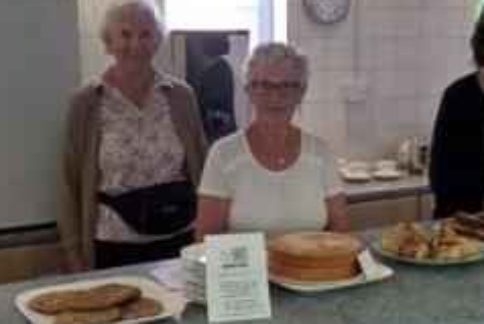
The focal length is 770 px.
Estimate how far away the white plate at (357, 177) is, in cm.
368.2
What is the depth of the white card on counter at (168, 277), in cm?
147.0
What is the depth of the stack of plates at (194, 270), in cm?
132.4
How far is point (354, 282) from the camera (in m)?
1.380
